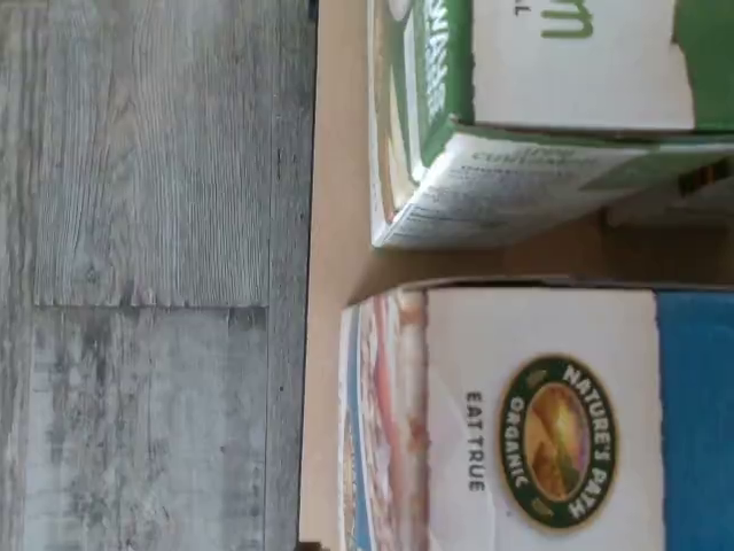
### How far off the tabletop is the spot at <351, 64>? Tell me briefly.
It's 0.000 metres up.

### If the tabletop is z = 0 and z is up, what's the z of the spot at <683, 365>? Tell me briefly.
It's 0.202 metres up.

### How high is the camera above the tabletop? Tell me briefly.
It's 0.325 metres up.

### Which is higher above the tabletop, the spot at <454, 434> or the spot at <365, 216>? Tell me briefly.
The spot at <454, 434> is higher.

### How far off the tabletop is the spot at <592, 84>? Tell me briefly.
Its height is 0.201 metres.

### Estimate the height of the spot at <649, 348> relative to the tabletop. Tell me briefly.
It's 0.202 metres up.

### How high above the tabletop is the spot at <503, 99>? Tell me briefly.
Its height is 0.202 metres.

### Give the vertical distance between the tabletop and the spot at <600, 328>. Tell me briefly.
It's 0.203 metres up.

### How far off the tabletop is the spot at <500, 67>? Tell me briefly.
It's 0.202 metres up.

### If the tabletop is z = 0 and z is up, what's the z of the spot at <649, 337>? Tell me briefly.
Its height is 0.202 metres.

